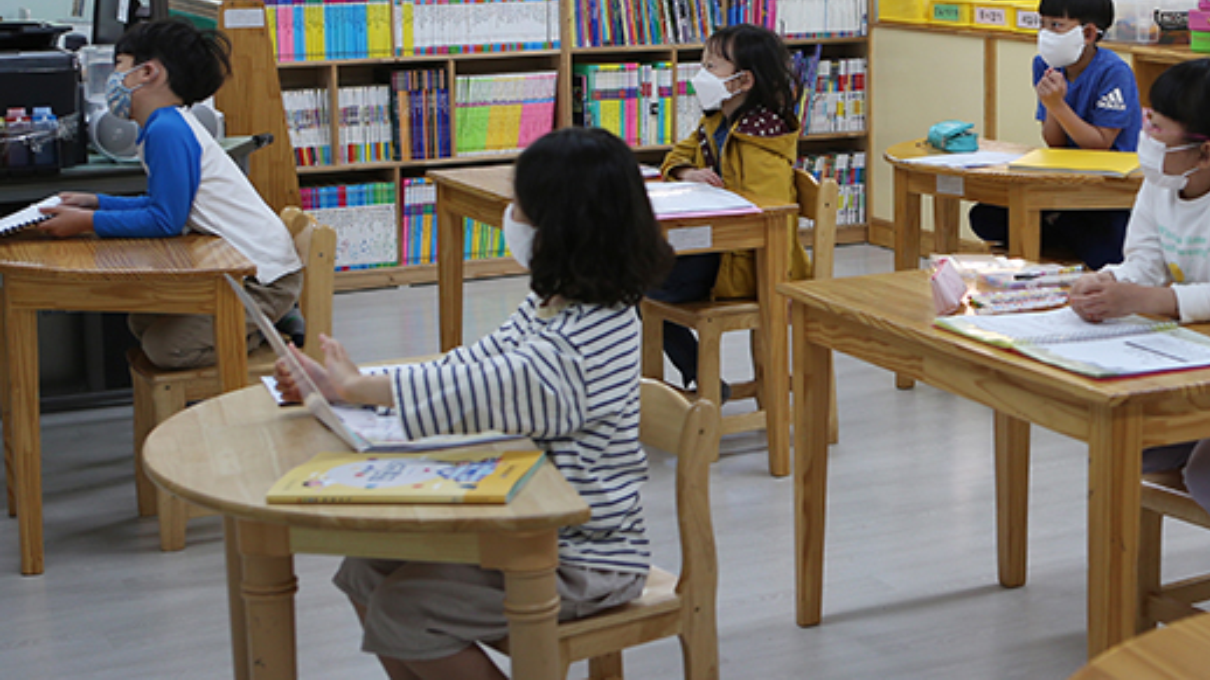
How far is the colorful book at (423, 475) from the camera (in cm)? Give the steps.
Edge pixels: (281, 476), (533, 475)
Real size: about 29.1 cm
Size in pixels = sqrt((533 - 281)^2 + (476 - 475)^2) = 252 px
Focal length: about 1520 px
Depth = focal length * real size / size in pixels = 1520 * 29.1 / 252 = 175.5 cm
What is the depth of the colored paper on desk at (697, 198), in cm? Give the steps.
Edge pixels: (652, 208), (761, 208)
Real size: about 25.9 cm
Size in pixels = 761 - 652 = 109 px
Depth = focal length * real size / size in pixels = 1520 * 25.9 / 109 = 361.2 cm
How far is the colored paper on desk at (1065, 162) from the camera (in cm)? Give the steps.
Edge pixels: (1015, 159), (1138, 168)
Real size: about 32.4 cm
Size in pixels = sqrt((1138 - 1015)^2 + (168 - 159)^2) = 123 px
Depth = focal length * real size / size in pixels = 1520 * 32.4 / 123 = 400.4 cm
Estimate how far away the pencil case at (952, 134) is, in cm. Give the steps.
Edge pixels: (927, 137), (978, 137)
Real size: about 14.3 cm
Size in pixels = 978 - 927 = 51 px
Depth = focal length * real size / size in pixels = 1520 * 14.3 / 51 = 426.2 cm
